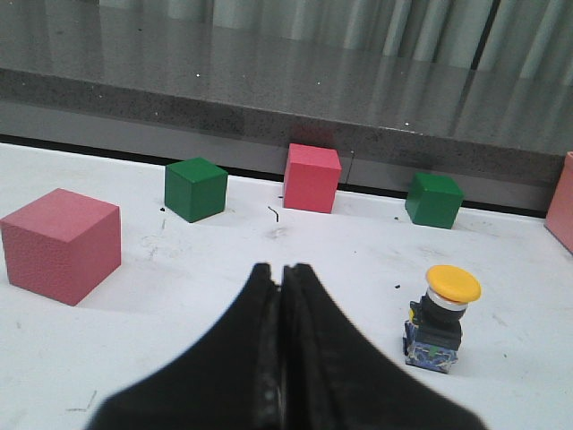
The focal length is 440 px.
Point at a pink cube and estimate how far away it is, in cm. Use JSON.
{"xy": [63, 239], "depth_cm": 31.0}
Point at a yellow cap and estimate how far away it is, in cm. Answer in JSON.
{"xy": [452, 282], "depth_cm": 31.1}
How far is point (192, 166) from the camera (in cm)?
47.0
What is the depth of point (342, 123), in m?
0.546
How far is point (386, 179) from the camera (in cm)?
58.4
